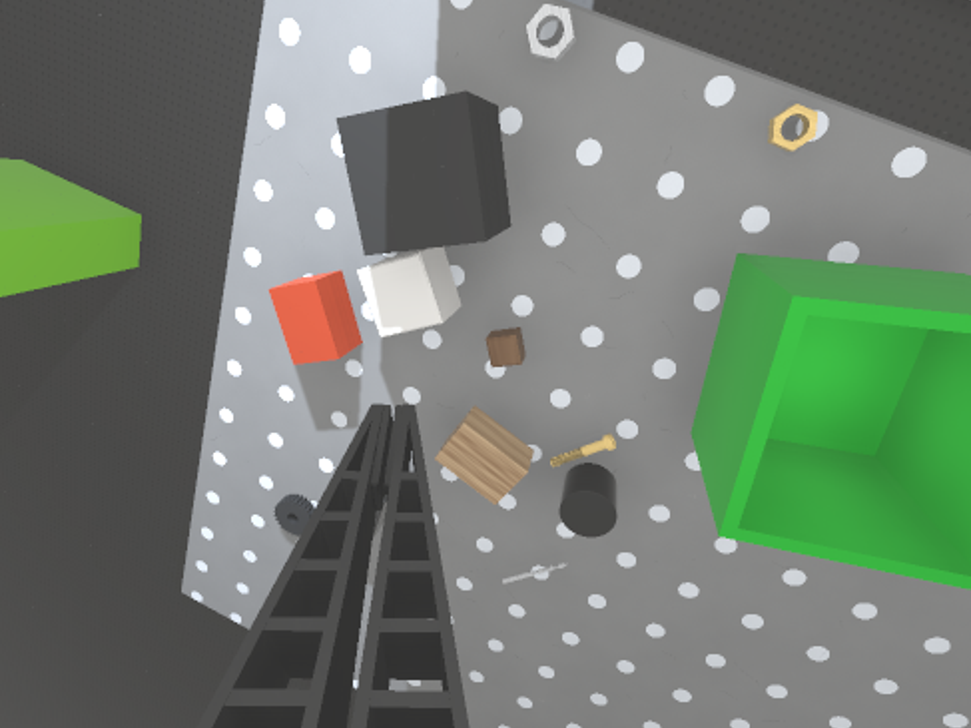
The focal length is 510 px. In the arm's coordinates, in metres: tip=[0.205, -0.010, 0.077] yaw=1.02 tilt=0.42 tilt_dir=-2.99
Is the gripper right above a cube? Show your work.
Cube: pixel (427, 174)
Where the gripper would land: (518, 276)
Offset right in the picture ≈ -0.032 m
Offset up in the picture ≈ 0.053 m
Picture right, in the arm's axes = (cos(yaw), sin(yaw)) = (cos(1.02), sin(1.02)) = (0.523, 0.852)
Picture up, in the arm's axes = (-sin(yaw), cos(yaw)) = (-0.852, 0.523)
Move = offset right * picture right + offset up * picture up = -0.032 * (0.523, 0.852) + 0.053 * (-0.852, 0.523) = (-0.062, 0.000) m
Target = tip + move = (0.205, -0.010) + (-0.062, 0.000) = (0.143, -0.010) m
Length of the move = sqrt((-0.062)^2 + 0.000^2) = 0.062 m
Lined up (within 0.02 m)? 0.062 >= 0.02, so no
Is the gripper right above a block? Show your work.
Block: pixel (505, 348)
Where the gripper would land: (518, 276)
Offset right in the picture ≈ -0.002 m
Offset up in the picture ≈ -0.037 m
Picture right, in the arm's axes = (cos(yaw), sin(yaw)) = (cos(1.02), sin(1.02)) = (0.523, 0.852)
Picture up, in the arm's axes = (-sin(yaw), cos(yaw)) = (-0.852, 0.523)
Move = offset right * picture right + offset up * picture up = -0.002 * (0.523, 0.852) + (-0.037) * (-0.852, 0.523) = (0.030, -0.021) m
Target = tip + move = (0.205, -0.010) + (0.030, -0.021) = (0.235, -0.031) m
Length of the move = sqrt(0.030^2 + (-0.021)^2) = 0.037 m
Lined up (within 0.02 m)? 0.037 >= 0.02, so no
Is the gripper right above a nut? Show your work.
Nut: pixel (537, 26)
Where the gripper would land: (518, 276)
Offset right in the picture ≈ 0.003 m
Offset up in the picture ≈ 0.114 m
Picture right, in the arm's axes = (cos(yaw), sin(yaw)) = (cos(1.02), sin(1.02)) = (0.523, 0.852)
Picture up, in the arm's axes = (-sin(yaw), cos(yaw)) = (-0.852, 0.523)
Move = offset right * picture right + offset up * picture up = 0.003 * (0.523, 0.852) + 0.114 * (-0.852, 0.523) = (-0.096, 0.062) m
Target = tip + move = (0.205, -0.010) + (-0.096, 0.062) = (0.109, 0.052) m
Length of the move = sqrt((-0.096)^2 + 0.062^2) = 0.114 m
Lined up (within 0.02 m)? 0.114 >= 0.02, so no
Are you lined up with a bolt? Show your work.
Bolt: pixel (585, 451)
Where the gripper would land: (518, 276)
Offset right in the picture ≈ 0.047 m
Offset up in the picture ≈ -0.100 m
Picture right, in the arm's axes = (cos(yaw), sin(yaw)) = (cos(1.02), sin(1.02)) = (0.523, 0.852)
Picture up, in the arm's axes = (-sin(yaw), cos(yaw)) = (-0.852, 0.523)
Move = offset right * picture right + offset up * picture up = 0.047 * (0.523, 0.852) + (-0.100) * (-0.852, 0.523) = (0.110, -0.012) m
Target = tip + move = (0.205, -0.010) + (0.110, -0.012) = (0.315, -0.022) m
Length of the move = sqrt(0.110^2 + (-0.012)^2) = 0.111 m
Lined up (within 0.02 m)? 0.111 >= 0.02, so no
